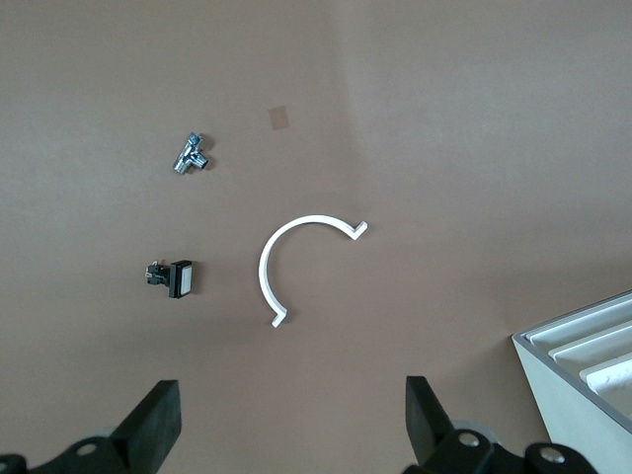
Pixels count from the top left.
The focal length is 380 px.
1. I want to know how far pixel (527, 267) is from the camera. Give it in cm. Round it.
About 56 centimeters.
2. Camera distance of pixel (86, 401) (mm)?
About 598 millimeters.
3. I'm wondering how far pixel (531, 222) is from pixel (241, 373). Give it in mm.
About 486 millimeters.
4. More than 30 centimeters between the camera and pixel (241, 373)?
Yep.
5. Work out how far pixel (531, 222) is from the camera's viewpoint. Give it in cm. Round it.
About 55 centimeters.
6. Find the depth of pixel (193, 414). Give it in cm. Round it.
About 60 centimeters.
